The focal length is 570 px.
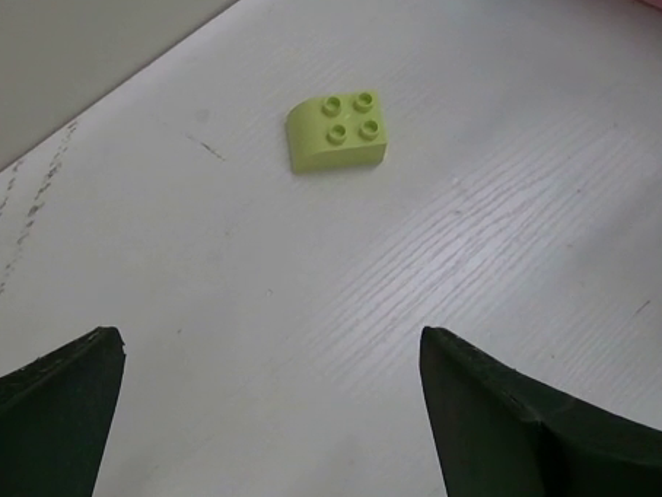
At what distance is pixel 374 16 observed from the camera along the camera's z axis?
0.336 m

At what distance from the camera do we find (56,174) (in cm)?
29.5

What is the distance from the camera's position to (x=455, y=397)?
0.118 m

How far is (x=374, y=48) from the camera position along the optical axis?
329 mm

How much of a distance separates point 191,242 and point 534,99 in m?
0.200

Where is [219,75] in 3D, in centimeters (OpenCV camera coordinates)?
(-6.3, -9.7, 31.9)

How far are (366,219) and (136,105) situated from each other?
142 millimetres

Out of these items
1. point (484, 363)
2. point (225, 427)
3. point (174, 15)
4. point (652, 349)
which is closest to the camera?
point (484, 363)

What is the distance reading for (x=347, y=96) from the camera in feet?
0.969

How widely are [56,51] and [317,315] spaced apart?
0.579 ft

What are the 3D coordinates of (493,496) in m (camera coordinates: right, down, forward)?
(0.027, 0.042, 0.096)

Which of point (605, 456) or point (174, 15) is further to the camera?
point (174, 15)

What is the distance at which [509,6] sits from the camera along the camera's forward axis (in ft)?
1.123

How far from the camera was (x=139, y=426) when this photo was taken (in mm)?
255

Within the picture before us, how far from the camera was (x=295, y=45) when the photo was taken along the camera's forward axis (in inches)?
12.89

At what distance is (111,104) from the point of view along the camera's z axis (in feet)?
1.018

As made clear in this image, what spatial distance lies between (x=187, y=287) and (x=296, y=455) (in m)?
0.096

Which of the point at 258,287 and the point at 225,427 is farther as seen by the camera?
the point at 258,287

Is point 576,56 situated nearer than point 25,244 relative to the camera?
No

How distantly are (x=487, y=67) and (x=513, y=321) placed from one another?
14.3 centimetres

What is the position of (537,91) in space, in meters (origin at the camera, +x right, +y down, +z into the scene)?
(0.112, -0.086, 0.324)

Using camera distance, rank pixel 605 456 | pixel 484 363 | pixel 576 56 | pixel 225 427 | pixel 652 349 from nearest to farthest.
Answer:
pixel 605 456
pixel 484 363
pixel 225 427
pixel 652 349
pixel 576 56

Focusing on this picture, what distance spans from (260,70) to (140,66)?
2.62 inches
